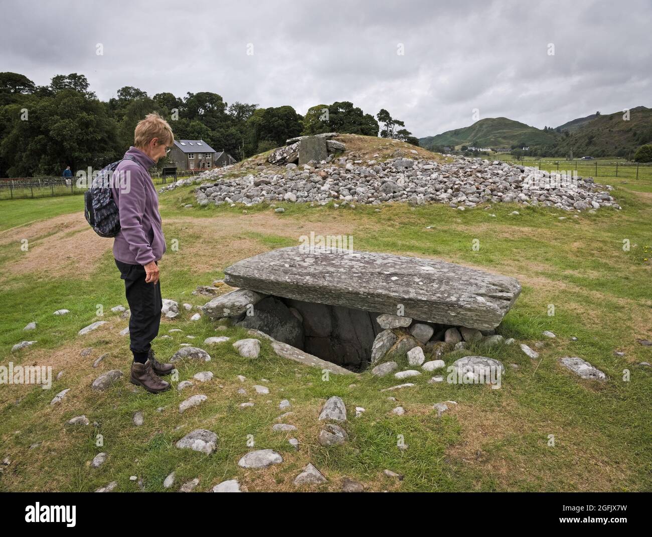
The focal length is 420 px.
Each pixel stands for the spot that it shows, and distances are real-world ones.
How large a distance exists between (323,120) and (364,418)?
43.9 metres

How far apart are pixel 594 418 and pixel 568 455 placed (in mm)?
902

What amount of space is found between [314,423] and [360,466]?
0.70m

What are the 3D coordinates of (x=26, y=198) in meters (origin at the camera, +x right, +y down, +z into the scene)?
(-21.90, -5.13, 30.55)

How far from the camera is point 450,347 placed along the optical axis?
5.98 meters

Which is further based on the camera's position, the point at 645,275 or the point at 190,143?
the point at 190,143

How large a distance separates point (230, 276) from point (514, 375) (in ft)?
15.0

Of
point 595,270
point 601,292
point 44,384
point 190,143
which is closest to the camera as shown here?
point 44,384

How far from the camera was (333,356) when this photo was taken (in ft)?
25.3

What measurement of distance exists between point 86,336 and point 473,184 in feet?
56.2

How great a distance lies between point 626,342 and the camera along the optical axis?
6.29 m

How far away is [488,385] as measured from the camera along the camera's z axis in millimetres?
5062

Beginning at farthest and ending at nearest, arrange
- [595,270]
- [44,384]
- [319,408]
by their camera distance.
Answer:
[595,270] > [44,384] > [319,408]

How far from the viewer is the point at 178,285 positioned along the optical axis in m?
9.98

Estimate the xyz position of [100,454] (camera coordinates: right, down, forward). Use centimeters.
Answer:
(-211, 173, 390)

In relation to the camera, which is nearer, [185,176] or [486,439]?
[486,439]

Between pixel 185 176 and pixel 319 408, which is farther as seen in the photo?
pixel 185 176

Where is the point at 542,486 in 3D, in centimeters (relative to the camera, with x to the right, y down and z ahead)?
(180, 181, 348)

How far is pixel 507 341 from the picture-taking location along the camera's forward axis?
600 centimetres

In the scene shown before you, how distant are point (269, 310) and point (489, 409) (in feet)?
13.0

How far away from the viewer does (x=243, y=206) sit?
1938 centimetres

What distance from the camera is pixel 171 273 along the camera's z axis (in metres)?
11.0

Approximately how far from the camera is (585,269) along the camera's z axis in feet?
35.8
